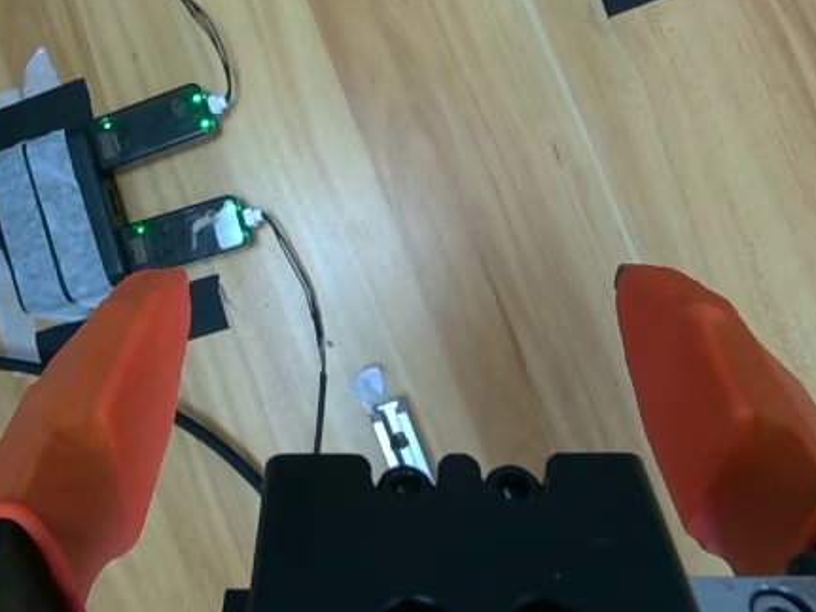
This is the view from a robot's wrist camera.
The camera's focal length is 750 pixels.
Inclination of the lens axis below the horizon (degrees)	87
